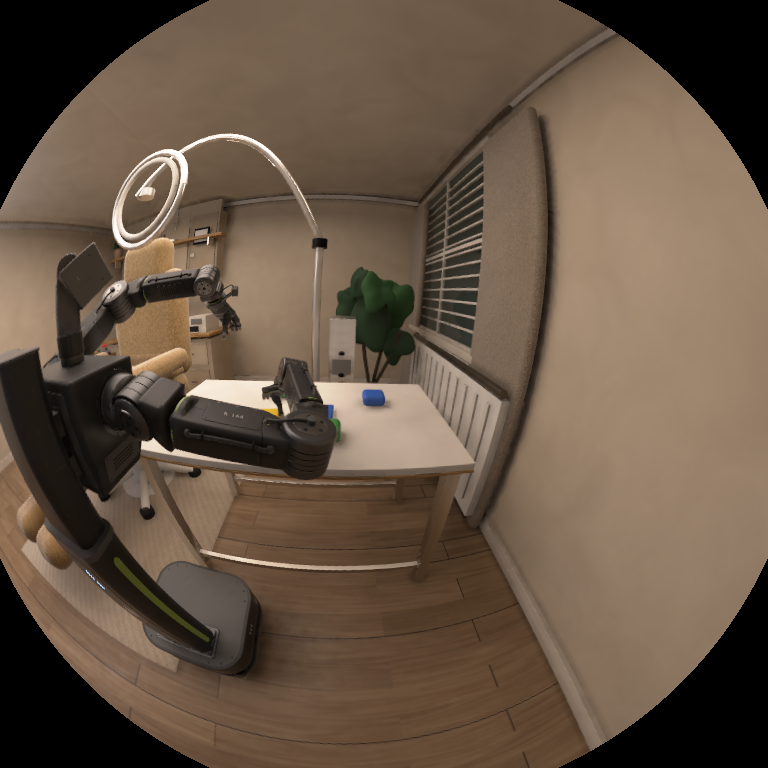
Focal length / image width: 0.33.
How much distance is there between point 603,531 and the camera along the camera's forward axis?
534mm

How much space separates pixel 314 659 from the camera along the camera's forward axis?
0.555 m

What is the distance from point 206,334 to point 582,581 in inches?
140.65

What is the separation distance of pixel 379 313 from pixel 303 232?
1890mm

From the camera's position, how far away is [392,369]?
3.663 meters

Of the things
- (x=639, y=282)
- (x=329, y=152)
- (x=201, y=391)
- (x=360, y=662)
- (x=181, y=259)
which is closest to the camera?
(x=639, y=282)

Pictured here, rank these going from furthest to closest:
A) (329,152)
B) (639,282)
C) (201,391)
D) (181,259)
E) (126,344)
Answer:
(181,259) → (329,152) → (126,344) → (201,391) → (639,282)

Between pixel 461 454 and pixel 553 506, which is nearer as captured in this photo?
pixel 461 454

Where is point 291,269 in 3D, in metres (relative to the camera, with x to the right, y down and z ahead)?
(-1.229, -1.522, 2.991)

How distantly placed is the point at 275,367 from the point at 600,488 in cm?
368.7

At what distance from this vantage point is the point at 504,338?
3.680 ft

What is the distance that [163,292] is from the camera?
1.502ft

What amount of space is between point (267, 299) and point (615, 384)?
3606 millimetres

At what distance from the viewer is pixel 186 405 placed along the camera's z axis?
30.3 cm

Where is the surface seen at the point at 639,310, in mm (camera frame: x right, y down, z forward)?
(782, -225, 471)

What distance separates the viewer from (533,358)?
971 millimetres

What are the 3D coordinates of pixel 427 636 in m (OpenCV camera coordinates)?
(0.188, 1.090, 0.698)

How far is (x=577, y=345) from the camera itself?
764 millimetres

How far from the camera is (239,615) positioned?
533 mm

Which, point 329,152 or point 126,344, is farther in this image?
point 329,152

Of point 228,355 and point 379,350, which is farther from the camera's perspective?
point 228,355

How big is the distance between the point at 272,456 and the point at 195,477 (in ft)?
5.716

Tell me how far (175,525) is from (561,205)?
2147mm
